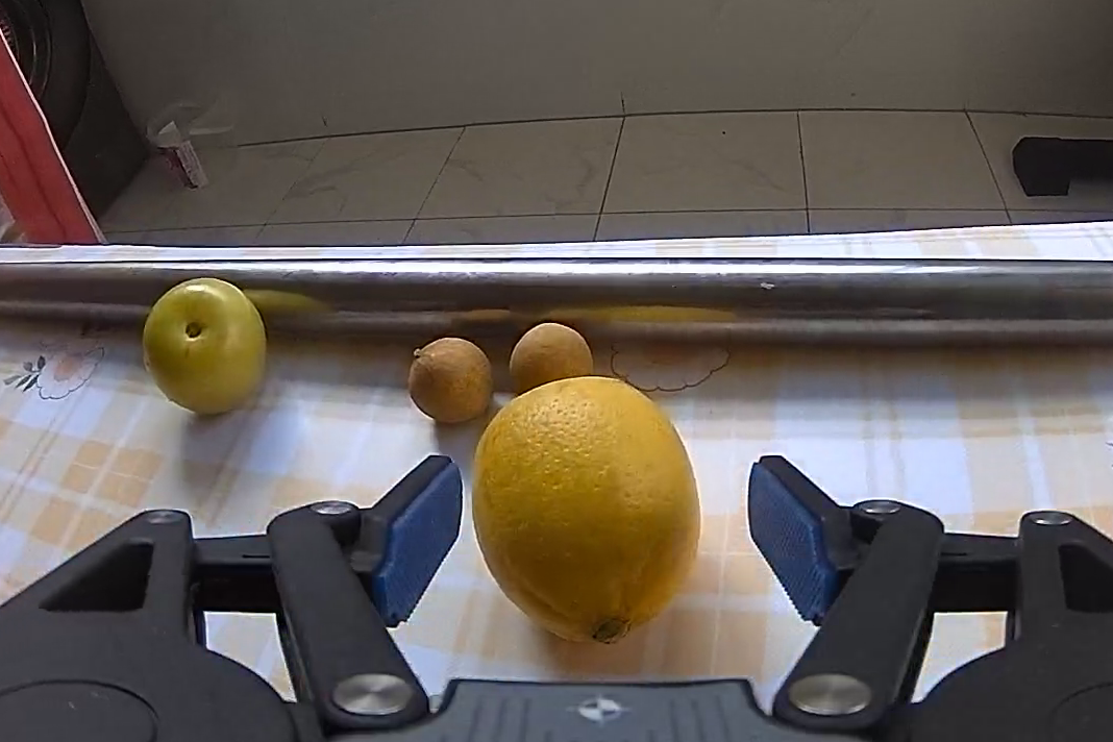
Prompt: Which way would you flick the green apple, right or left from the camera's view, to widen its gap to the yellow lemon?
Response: Left

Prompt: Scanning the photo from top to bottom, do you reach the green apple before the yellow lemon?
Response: Yes

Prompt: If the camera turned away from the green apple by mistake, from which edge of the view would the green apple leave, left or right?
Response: Left

